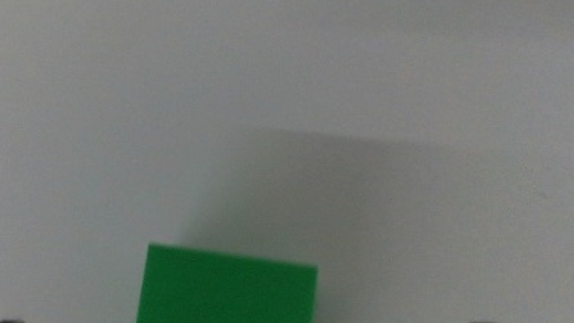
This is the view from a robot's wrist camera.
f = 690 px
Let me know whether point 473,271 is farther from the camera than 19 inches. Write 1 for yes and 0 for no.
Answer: 0
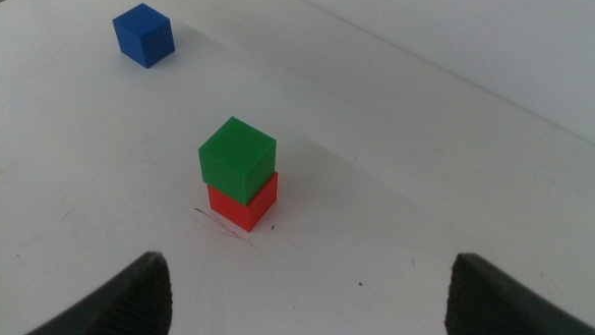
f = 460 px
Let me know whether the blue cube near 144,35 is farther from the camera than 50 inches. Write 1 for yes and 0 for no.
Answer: 0
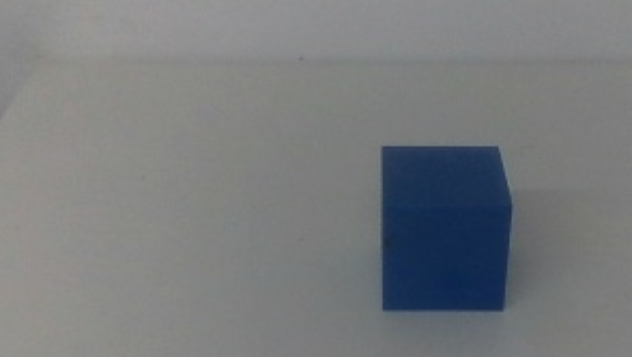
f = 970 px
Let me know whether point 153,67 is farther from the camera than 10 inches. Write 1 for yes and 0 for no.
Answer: 1
